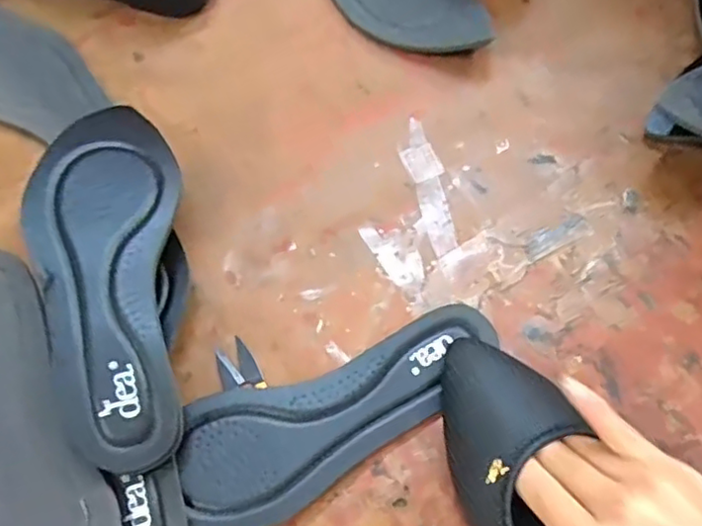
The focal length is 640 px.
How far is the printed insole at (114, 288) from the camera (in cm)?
37.0
